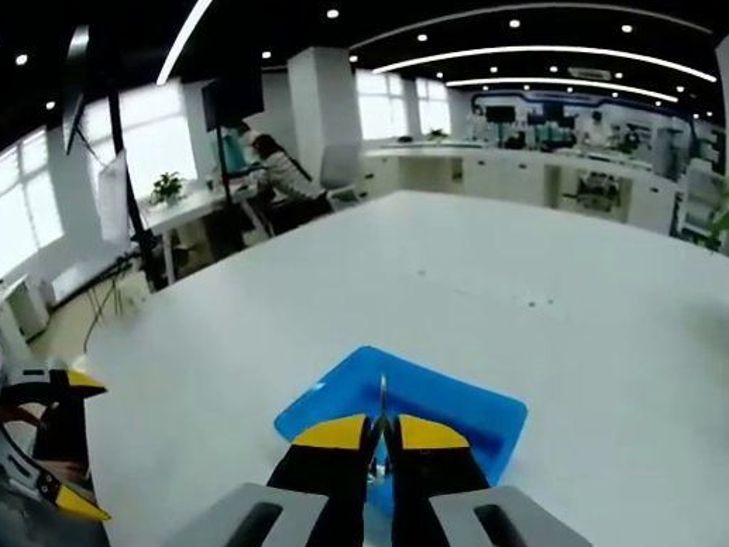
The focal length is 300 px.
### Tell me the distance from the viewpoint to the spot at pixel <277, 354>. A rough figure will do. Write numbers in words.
Three hundred sixty-five millimetres.

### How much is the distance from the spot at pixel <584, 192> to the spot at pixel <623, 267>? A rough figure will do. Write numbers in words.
Three thousand nine hundred thirteen millimetres.

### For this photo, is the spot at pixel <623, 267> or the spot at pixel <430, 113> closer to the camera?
The spot at pixel <623, 267>.

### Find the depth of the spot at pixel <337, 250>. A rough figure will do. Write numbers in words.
Six hundred fifty-six millimetres.

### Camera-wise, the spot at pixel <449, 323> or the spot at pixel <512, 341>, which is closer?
The spot at pixel <512, 341>.

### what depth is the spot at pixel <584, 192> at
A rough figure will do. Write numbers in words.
Three thousand two hundred three millimetres.

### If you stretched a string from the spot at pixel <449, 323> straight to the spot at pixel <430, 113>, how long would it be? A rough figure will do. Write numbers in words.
Six thousand three hundred forty-three millimetres.

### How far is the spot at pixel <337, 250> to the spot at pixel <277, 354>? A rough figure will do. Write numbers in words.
Three hundred thirty-four millimetres.

